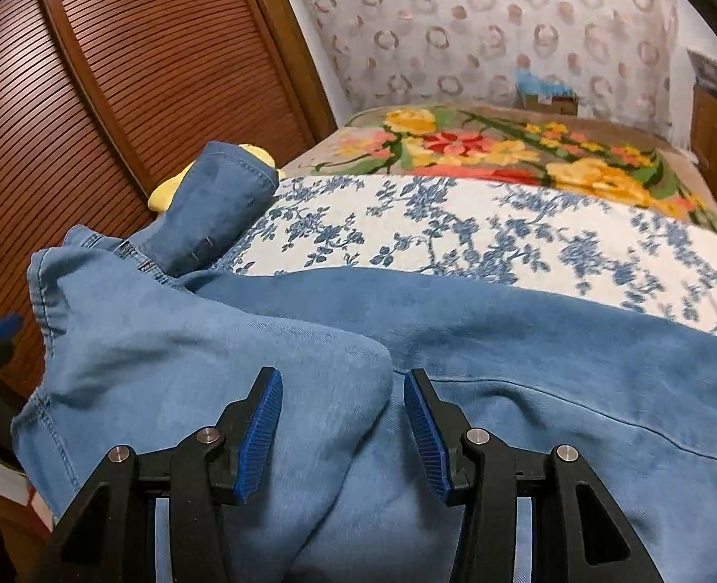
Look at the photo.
Input: Which is further into the scene, the point at (579,90) or the point at (324,64)?
Output: the point at (324,64)
Input: How far is the point at (143,219) to the point at (324,64)? (Unit: m)
Output: 1.669 meters
Input: Given 2.2 meters, is the point at (248,106) nearer the camera than that? Return a boolean.
Output: true
Input: Depth of the point at (312,166) from the viewer? (Unit: m)
Output: 1.000 meters
Input: camera to the point at (143,219) longer than camera to the point at (540,90)? Return a boolean.
Output: false
